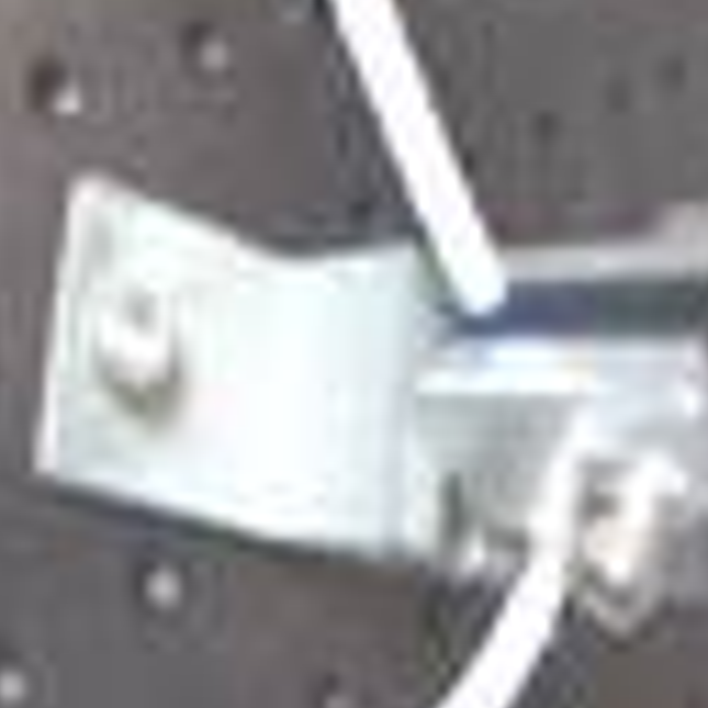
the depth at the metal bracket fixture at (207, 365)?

15.5 cm

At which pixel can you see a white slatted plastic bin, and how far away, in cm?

no white slatted plastic bin visible

